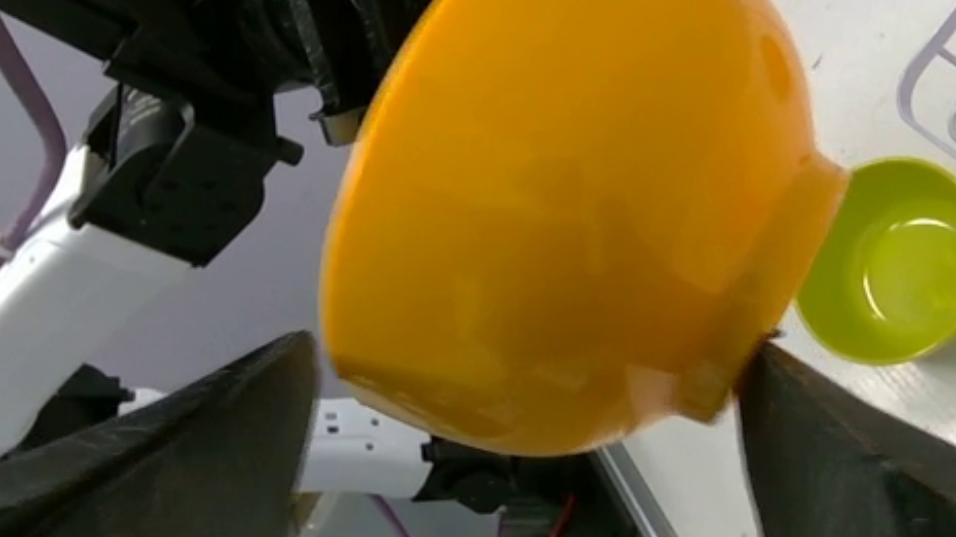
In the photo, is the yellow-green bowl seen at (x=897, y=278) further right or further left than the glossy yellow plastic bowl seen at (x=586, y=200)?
right
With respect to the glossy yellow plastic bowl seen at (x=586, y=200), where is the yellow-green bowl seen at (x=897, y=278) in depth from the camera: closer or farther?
farther
